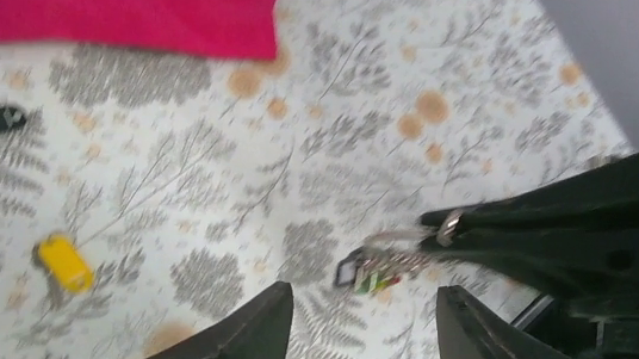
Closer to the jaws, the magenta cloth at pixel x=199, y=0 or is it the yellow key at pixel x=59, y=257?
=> yellow key
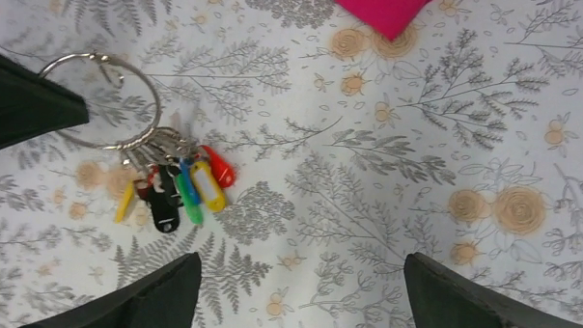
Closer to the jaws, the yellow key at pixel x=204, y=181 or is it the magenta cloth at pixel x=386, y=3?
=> yellow key
